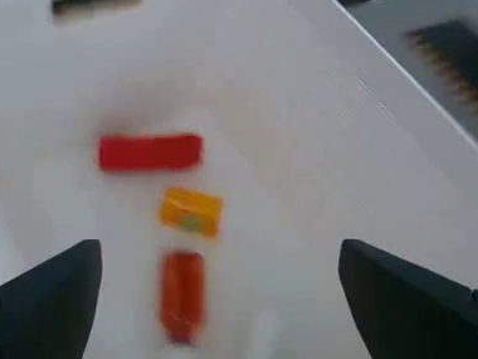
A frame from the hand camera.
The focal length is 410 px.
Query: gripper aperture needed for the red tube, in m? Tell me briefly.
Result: That'd be about 0.040 m.
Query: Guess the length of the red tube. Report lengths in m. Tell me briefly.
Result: It comes to about 0.083 m.
